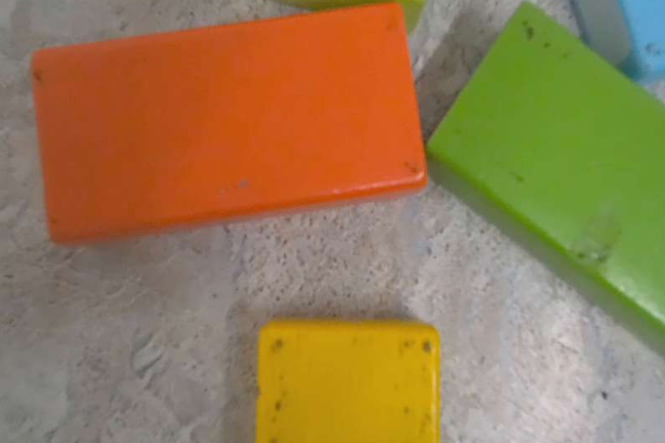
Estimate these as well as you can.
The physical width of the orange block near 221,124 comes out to 2.8 centimetres.
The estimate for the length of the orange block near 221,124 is 5.6 centimetres.
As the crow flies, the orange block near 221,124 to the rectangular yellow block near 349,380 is 4.1 centimetres.
